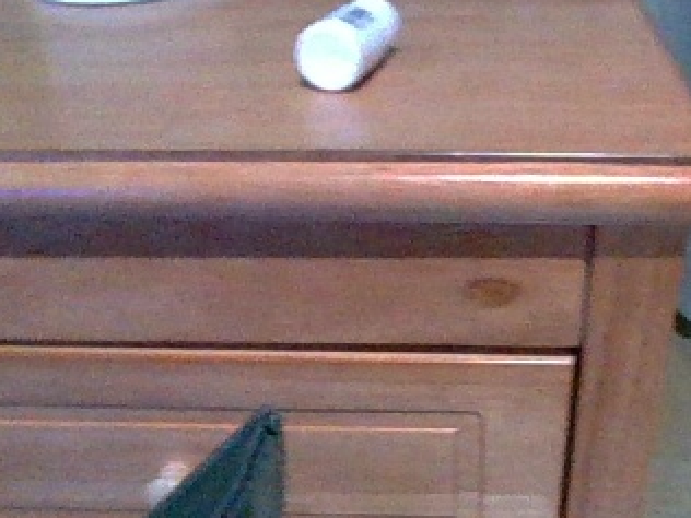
Q1. How far from the camera would you say the nightstand near (477, 62) is?
A) 40.9 cm
B) 20.9 cm
C) 80.1 cm
A1. A

Q2. How far from the camera would you say the point at (300, 245) is?
A) 62.0 cm
B) 20.6 cm
C) 35.7 cm
A2. C

Q3. How far from the camera would you say the point at (272, 486) is?
A) 4.6 cm
B) 9.4 cm
C) 2.3 cm
A3. B

Q4. How far from the camera would you say the point at (545, 357) is?
A) 20.2 cm
B) 37.4 cm
A4. B

Q5. How far from the camera would you say the point at (490, 127) is?
A) 212.1 cm
B) 34.2 cm
C) 62.9 cm
D) 115.5 cm
A5. B

Q6. How far from the camera would you say the point at (482, 138) is?
A) 50.8 cm
B) 33.5 cm
C) 77.2 cm
D) 22.0 cm
A6. B

Q7. For this image, determine the depth of the point at (512, 320).
A) 76.4 cm
B) 36.3 cm
C) 160.6 cm
A7. B

